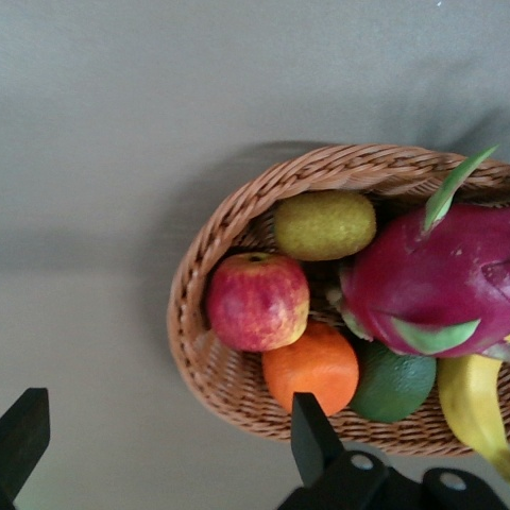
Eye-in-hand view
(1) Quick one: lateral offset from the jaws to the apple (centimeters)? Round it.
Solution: Right by 5 centimetres.
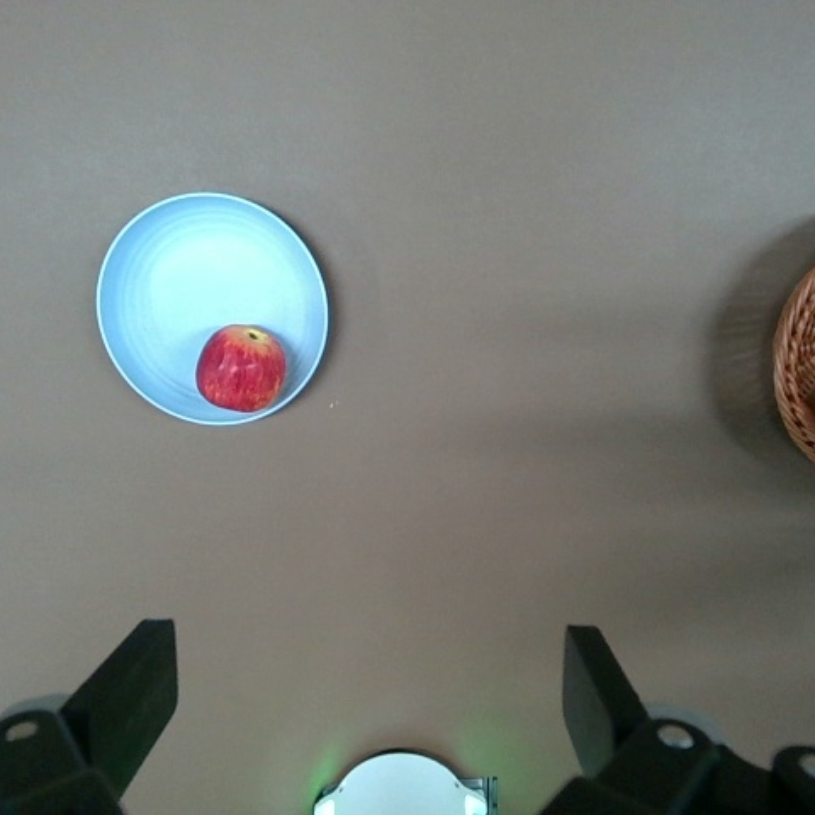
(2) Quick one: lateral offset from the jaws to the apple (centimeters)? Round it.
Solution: Left by 13 centimetres.
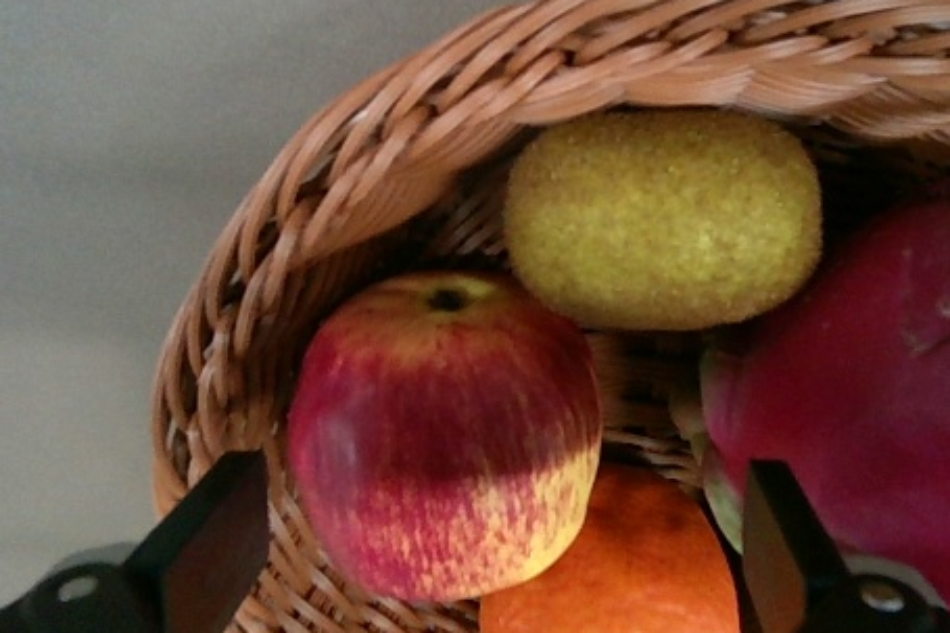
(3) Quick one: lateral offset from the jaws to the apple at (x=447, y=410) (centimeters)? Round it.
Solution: Left by 1 centimetre.
